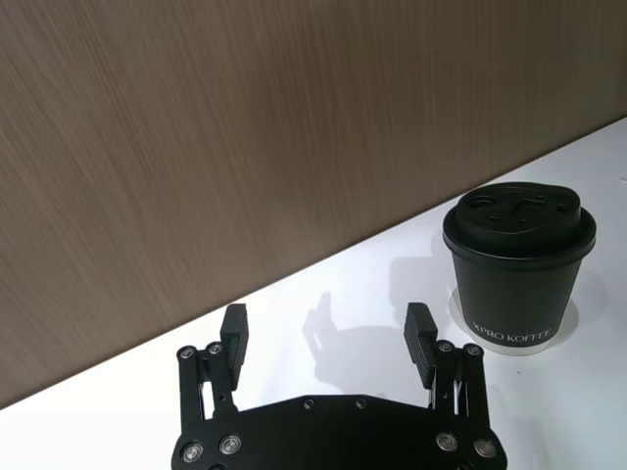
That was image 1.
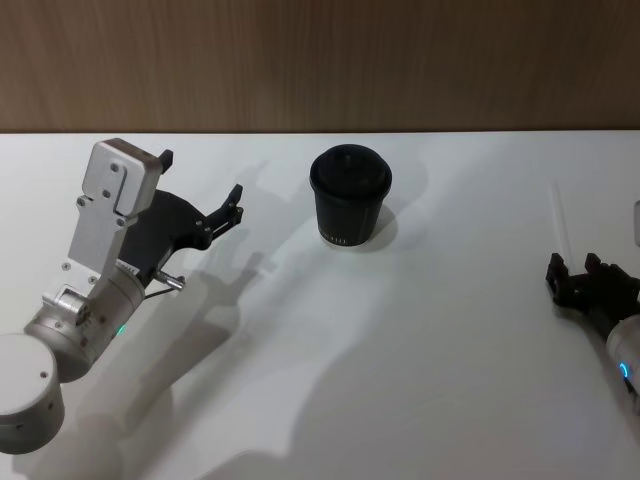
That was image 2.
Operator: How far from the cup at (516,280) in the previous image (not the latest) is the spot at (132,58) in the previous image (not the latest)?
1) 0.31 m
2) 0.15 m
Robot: 1) 0.31 m
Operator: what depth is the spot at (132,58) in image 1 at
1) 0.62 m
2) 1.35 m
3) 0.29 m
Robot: 3) 0.29 m
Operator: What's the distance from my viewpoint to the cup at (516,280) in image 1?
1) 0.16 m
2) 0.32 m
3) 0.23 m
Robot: 3) 0.23 m
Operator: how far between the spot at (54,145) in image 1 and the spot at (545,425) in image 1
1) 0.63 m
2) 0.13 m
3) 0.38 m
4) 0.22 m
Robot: 3) 0.38 m
